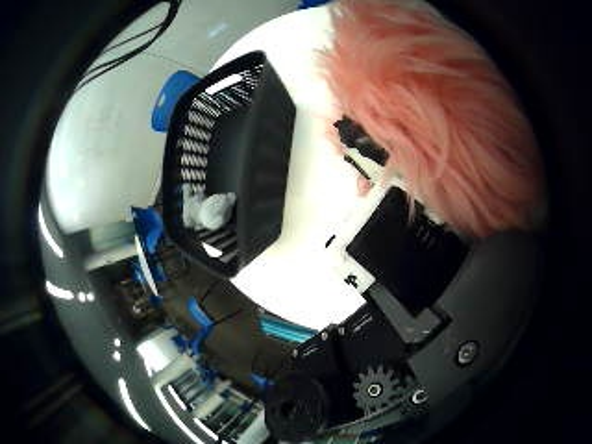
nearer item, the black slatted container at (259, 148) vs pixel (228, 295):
black slatted container at (259, 148)
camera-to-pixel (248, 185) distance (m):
0.157
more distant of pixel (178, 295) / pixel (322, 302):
pixel (178, 295)
